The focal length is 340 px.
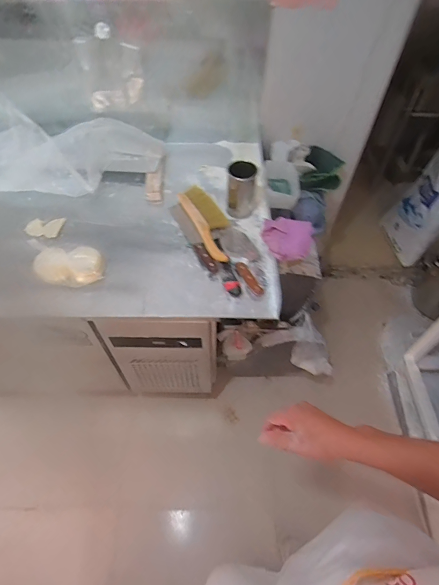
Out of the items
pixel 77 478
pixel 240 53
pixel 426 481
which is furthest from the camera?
pixel 77 478

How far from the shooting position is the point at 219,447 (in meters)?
1.597

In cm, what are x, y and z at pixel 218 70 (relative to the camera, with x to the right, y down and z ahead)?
(-0.5, -78.4, 120.5)

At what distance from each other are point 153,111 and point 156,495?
161.4 centimetres

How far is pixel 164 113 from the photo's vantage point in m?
1.359

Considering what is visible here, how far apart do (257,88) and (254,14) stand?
9.27 inches

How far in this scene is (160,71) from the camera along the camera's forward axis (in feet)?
4.032

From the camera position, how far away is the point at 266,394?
1698 mm

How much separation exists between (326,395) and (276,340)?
21.34 inches

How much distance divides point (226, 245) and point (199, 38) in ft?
2.267

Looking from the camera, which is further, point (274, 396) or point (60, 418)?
point (274, 396)

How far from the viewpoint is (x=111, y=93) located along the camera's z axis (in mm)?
1214

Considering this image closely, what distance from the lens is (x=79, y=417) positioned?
1.507 metres

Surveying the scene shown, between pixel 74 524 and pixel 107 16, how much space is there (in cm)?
180.1

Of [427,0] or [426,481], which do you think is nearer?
[426,481]

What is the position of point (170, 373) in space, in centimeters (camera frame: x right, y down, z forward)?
(-19.1, 31.6, 132.7)

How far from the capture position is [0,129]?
1.299 meters

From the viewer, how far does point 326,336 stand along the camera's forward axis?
1.917 metres

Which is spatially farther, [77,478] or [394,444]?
[77,478]

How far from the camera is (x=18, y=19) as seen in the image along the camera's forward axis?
3.426 feet

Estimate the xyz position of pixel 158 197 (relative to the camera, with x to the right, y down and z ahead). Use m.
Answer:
(-0.215, -0.332, 1.195)

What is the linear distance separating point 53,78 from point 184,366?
1.112 metres

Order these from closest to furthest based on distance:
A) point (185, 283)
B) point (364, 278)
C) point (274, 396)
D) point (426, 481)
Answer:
point (426, 481), point (185, 283), point (274, 396), point (364, 278)
